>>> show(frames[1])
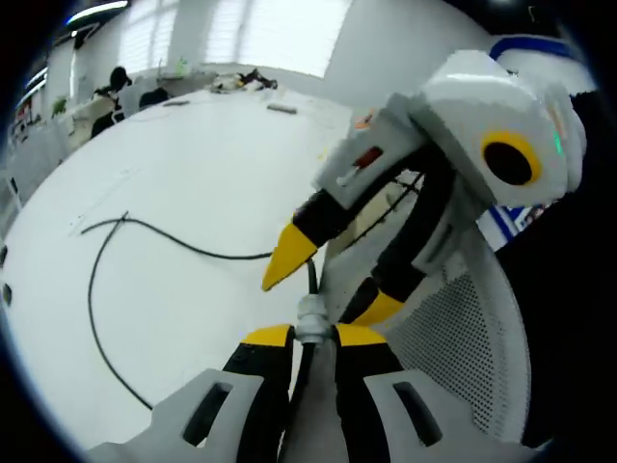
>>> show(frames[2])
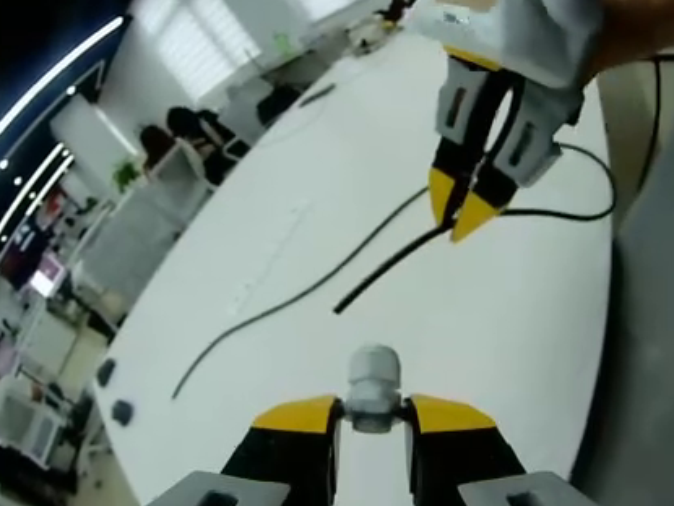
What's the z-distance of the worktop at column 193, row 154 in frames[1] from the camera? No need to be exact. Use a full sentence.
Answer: Measured from the camera, the worktop at column 193, row 154 in frames[1] is 493 mm away.
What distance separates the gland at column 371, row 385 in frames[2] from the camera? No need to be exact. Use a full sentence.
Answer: The z-distance from the camera to the gland at column 371, row 385 in frames[2] is 111 mm.
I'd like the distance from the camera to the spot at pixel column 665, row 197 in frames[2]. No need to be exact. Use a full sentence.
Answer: As far as I can tell, the spot at pixel column 665, row 197 in frames[2] is 193 mm from the camera.
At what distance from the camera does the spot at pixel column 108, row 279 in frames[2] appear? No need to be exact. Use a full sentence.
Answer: The range from the camera to the spot at pixel column 108, row 279 in frames[2] is 1148 mm.
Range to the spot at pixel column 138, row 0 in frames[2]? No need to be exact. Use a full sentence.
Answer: As far as I can tell, the spot at pixel column 138, row 0 in frames[2] is 2519 mm from the camera.
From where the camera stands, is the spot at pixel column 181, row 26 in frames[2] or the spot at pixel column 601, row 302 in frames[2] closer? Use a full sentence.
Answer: Between the spot at pixel column 181, row 26 in frames[2] and the spot at pixel column 601, row 302 in frames[2], the one closer to the camera is the spot at pixel column 601, row 302 in frames[2].
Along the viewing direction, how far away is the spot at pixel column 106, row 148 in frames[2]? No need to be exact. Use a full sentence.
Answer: The estimated depth of the spot at pixel column 106, row 148 in frames[2] from the camera is 4110 mm.
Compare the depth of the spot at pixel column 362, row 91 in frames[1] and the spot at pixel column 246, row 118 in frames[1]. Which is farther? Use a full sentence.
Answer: Between the spot at pixel column 362, row 91 in frames[1] and the spot at pixel column 246, row 118 in frames[1], the object deeper in the scene is the spot at pixel column 362, row 91 in frames[1].
